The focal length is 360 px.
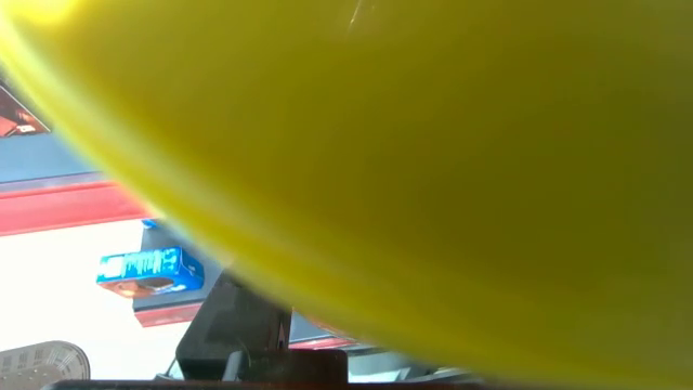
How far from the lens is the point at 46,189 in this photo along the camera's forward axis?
26.4 cm

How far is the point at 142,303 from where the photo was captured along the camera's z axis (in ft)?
1.870

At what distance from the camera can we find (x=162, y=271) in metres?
0.522

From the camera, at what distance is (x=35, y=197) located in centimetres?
26.5

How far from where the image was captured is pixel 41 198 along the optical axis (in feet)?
0.872

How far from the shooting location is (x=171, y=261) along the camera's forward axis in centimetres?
52.8

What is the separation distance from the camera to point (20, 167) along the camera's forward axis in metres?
0.266

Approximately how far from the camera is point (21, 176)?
0.869 ft

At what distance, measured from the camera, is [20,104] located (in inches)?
10.22
